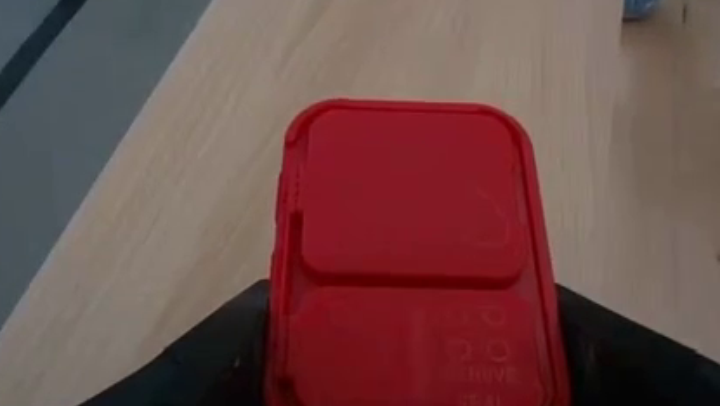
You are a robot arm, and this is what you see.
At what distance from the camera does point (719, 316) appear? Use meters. 0.351
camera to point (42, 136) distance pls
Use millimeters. 1319
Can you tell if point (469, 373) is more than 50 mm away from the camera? Yes
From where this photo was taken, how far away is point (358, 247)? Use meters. 0.091
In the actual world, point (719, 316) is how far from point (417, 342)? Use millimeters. 350
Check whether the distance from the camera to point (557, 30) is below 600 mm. Yes
